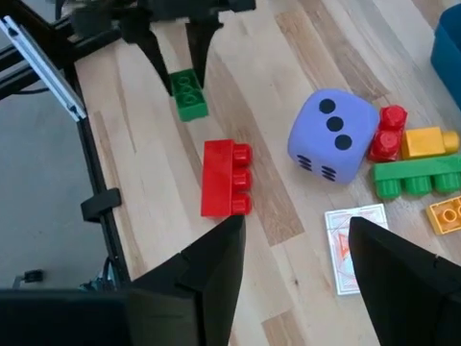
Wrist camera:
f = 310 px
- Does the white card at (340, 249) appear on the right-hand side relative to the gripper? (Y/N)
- Y
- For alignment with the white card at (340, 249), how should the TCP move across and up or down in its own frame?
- right 2.7 in and down 5.6 in
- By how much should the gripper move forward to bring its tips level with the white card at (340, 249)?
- 7.8 in
